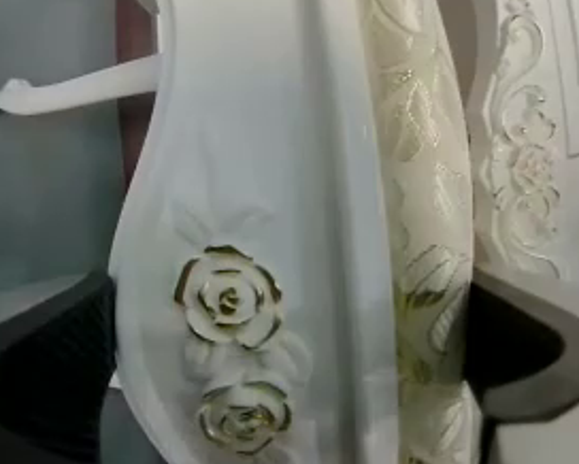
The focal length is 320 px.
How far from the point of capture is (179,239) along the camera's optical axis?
0.075 metres

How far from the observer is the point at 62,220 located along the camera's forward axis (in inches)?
17.98

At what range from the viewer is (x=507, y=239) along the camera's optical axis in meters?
0.236

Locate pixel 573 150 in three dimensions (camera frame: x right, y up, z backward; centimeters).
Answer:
(24.5, 5.2, -22.0)

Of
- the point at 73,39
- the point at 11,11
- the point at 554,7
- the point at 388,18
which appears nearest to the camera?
the point at 388,18

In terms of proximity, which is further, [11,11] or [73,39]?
[73,39]

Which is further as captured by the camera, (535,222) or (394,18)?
(535,222)

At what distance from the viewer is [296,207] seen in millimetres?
73

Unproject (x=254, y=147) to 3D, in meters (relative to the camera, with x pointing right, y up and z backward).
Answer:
(-0.008, 0.019, -0.072)

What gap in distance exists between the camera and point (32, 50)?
343 millimetres

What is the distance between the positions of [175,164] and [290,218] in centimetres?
2.9

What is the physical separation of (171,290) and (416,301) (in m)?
0.057

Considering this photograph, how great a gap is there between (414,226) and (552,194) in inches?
9.43

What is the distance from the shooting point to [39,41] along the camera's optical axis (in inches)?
13.83

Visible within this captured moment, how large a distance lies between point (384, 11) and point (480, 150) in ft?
0.677

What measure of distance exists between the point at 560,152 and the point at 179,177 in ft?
0.958

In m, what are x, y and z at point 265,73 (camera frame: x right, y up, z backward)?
(-0.006, 0.036, -0.068)

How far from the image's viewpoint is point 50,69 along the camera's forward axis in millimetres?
383

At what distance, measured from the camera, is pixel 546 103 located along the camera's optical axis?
0.203 m

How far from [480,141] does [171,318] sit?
244 mm

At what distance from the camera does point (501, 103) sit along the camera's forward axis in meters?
0.204

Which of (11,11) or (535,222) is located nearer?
(535,222)

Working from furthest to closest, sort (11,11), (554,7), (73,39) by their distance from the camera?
1. (73,39)
2. (11,11)
3. (554,7)
